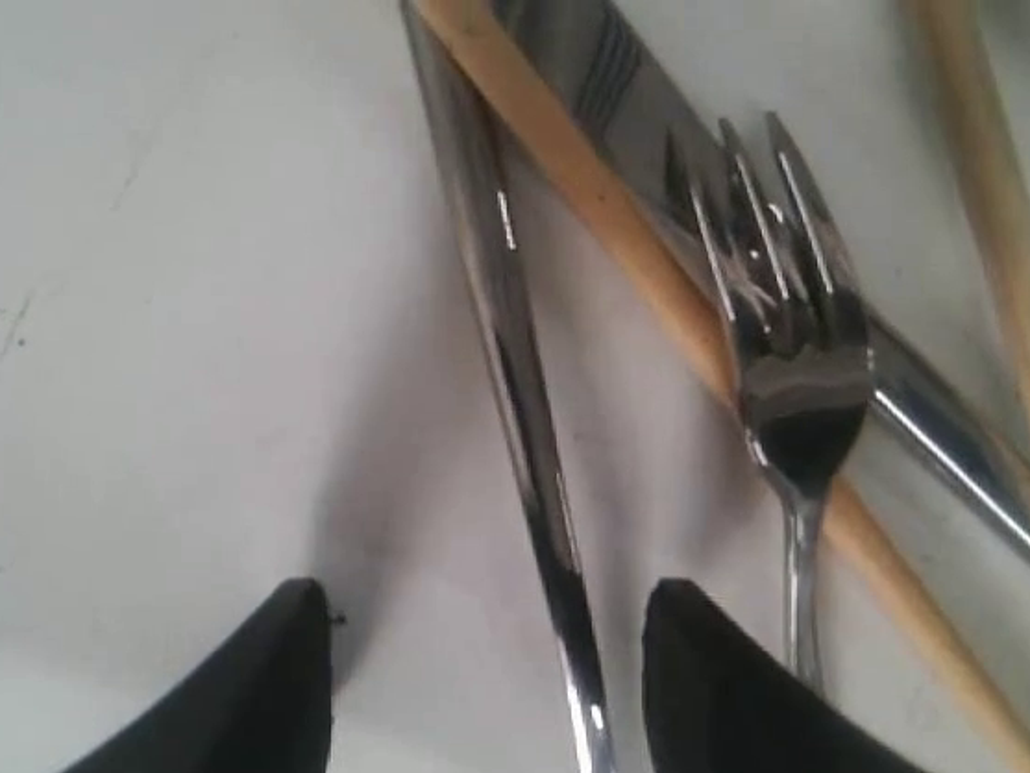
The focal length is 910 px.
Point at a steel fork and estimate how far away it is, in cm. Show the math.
Position in the image: (796, 322)
Edge pixels: (740, 415), (874, 382)
Size in pixels = sqrt((874 - 740)^2 + (415 - 382)^2) = 138 px
Actual size: about 1.9 cm
Depth = focal length * actual size / size in pixels = 910 * 1.9 / 138 = 12.5 cm
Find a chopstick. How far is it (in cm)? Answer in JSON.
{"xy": [997, 198], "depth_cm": 12.9}
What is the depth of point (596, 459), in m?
0.128
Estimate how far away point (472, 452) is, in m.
0.125
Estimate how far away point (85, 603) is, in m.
0.119
